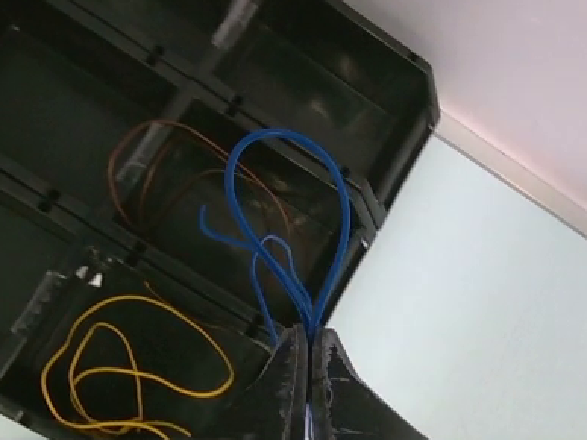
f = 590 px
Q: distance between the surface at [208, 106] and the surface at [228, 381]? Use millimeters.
202 mm
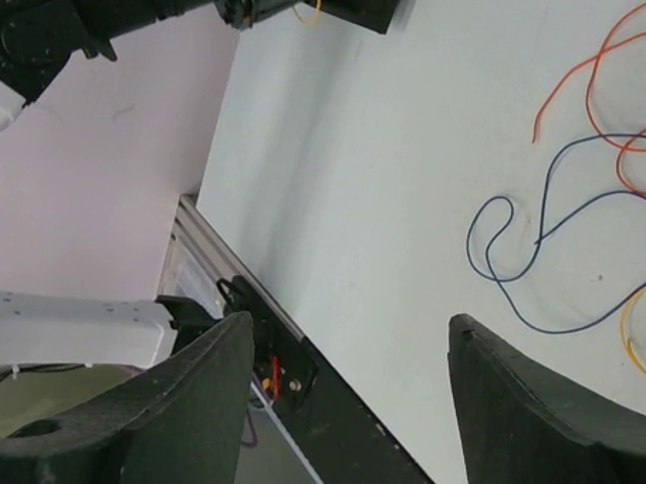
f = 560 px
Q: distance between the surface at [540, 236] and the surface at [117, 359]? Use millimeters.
418 mm
